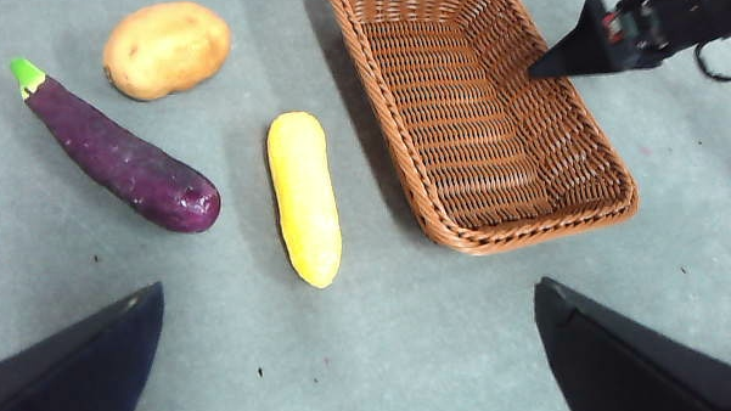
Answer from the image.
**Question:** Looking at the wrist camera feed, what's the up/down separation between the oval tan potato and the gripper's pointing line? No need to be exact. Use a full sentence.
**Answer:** To line the gripper up with the oval tan potato in its own frame, it must move 3 centimeters up.

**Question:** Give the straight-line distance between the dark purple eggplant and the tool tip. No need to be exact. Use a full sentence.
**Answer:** The dark purple eggplant sits 27 centimeters from the gripper's fingertips.

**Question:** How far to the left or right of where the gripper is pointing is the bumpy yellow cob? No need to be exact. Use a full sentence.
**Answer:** Relative to the jaws, the side-to-side position of the bumpy yellow cob is 3 centimeters left.

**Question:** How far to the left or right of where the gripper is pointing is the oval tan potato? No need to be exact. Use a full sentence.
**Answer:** The arm's lateral step to align the jaws with the oval tan potato is 13 centimeters left.

